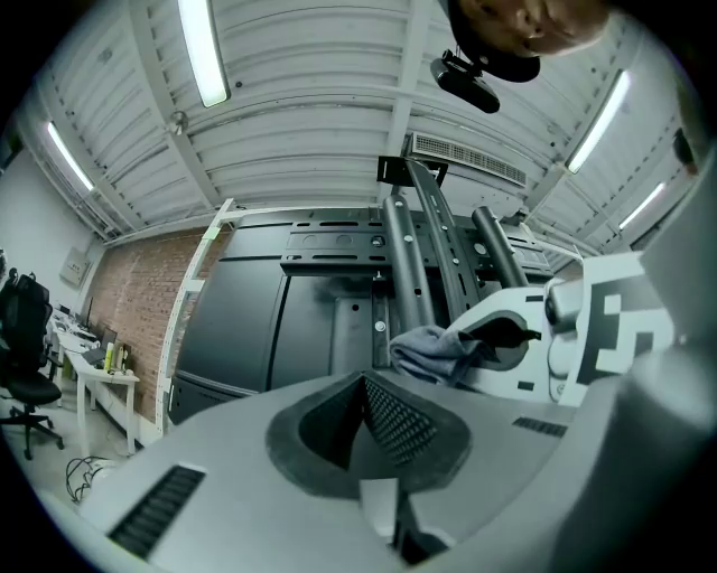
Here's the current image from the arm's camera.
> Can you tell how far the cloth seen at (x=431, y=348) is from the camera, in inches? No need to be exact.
roughly 5 inches
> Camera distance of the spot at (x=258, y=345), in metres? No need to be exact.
roughly 0.30 metres
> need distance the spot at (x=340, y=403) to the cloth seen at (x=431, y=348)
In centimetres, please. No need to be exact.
roughly 8 centimetres
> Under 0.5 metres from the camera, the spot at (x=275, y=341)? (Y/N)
Y
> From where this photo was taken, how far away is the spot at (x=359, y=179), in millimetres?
roughly 1598 millimetres
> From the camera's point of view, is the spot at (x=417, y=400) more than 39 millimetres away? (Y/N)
Y
